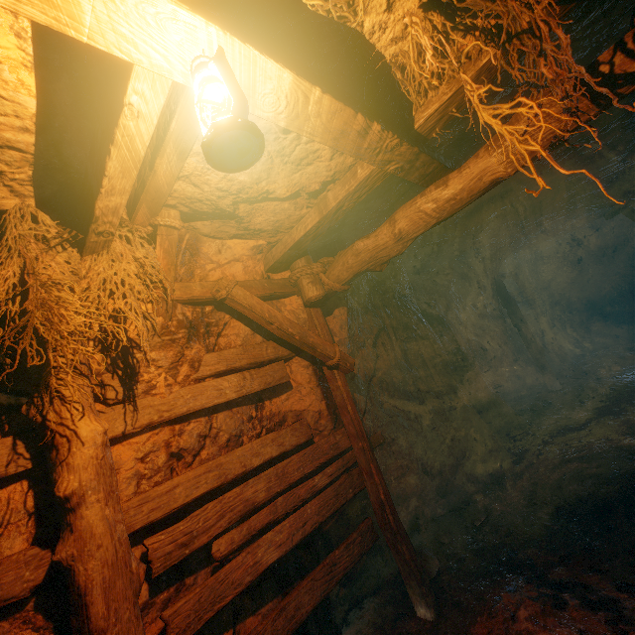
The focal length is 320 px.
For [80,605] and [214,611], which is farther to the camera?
[214,611]

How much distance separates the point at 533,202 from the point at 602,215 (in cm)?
609

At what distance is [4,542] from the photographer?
6.52 feet

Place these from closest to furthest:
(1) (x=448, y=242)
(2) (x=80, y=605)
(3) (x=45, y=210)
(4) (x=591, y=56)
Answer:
(2) (x=80, y=605), (3) (x=45, y=210), (4) (x=591, y=56), (1) (x=448, y=242)

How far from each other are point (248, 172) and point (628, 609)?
4.87 m

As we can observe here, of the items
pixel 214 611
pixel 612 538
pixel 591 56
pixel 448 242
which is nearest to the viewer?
pixel 214 611

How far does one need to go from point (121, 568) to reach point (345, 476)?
2.38 meters

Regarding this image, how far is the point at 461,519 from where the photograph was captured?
4926 mm

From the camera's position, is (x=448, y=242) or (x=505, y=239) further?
(x=505, y=239)

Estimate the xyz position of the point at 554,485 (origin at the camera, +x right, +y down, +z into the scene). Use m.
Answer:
(3.52, 2.50, 4.73)

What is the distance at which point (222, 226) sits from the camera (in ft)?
10.7

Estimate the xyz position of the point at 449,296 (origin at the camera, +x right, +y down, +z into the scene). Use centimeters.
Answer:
(359, -58, 859)

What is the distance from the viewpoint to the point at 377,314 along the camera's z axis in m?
6.02

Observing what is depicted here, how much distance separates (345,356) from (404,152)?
2327mm

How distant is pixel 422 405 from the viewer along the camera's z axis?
237 inches

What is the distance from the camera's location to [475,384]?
7.43 m

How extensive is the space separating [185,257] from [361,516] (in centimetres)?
398

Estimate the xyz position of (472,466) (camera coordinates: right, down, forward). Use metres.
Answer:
(2.81, 2.70, 5.74)

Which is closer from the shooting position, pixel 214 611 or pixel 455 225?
pixel 214 611

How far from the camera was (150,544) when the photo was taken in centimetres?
235

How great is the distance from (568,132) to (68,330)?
2967 mm

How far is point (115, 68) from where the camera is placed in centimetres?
145

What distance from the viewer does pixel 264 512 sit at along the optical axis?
297 centimetres
